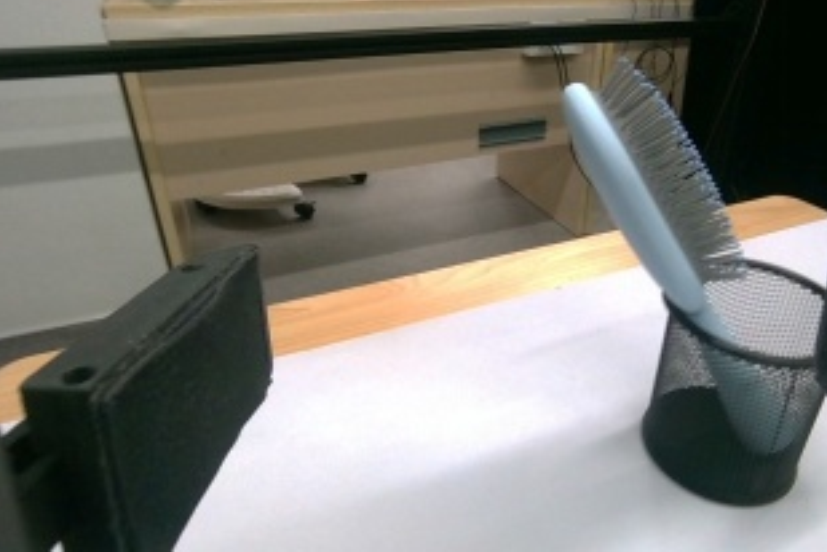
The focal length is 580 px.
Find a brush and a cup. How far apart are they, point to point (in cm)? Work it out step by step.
Brush: pixel (638, 156), depth ≈ 22.6 cm
Cup: pixel (737, 392), depth ≈ 26.3 cm
Offset in the image plane ≈ 11.7 cm
Depth offset = 26.3 - 22.6 = 3.7 cm
Total distance = sqrt(offset in the image plane^2 + depth offset^2) = sqrt(11.7^2 + 3.7^2) = 12.3 cm
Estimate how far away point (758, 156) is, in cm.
150.3
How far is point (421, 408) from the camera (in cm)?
35.0
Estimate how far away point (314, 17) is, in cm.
122.3
